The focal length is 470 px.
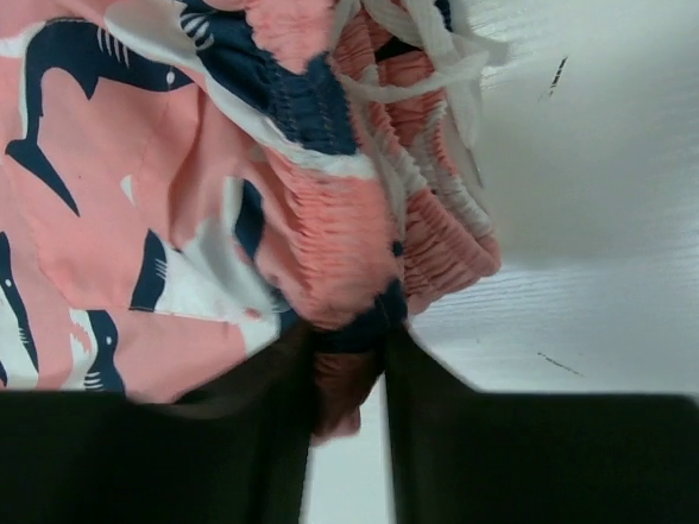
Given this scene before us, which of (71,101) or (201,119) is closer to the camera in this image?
(201,119)

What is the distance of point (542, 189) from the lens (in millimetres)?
140

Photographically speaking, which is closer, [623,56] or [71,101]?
[623,56]

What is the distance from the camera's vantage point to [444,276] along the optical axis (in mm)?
138

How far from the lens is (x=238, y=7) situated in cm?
12.6

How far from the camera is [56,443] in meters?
0.033

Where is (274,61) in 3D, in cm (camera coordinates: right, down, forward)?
(-1.9, -5.1, 11.7)

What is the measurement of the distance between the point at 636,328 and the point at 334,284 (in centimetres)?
10.1

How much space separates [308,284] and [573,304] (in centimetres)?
9.0

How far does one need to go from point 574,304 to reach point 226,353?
0.435ft

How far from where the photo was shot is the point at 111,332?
223 millimetres

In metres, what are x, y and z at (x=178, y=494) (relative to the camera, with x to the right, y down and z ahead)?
(-0.016, 0.022, 0.046)

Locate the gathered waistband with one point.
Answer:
(360, 220)

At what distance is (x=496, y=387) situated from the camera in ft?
0.590

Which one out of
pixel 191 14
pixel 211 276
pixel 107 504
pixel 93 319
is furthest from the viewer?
pixel 93 319

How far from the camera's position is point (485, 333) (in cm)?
17.1

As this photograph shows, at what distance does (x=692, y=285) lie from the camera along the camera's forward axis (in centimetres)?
13.4

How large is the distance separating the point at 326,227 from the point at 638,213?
9.1 cm

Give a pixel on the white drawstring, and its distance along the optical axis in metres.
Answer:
(436, 37), 0.123 metres
